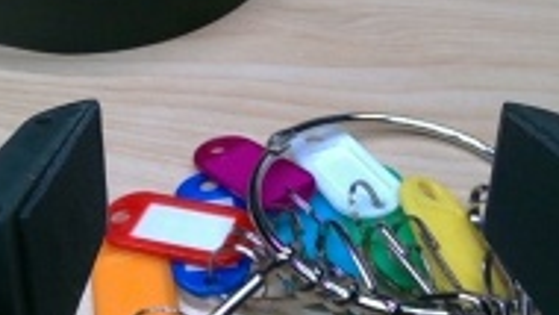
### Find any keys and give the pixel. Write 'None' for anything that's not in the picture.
(316, 242)

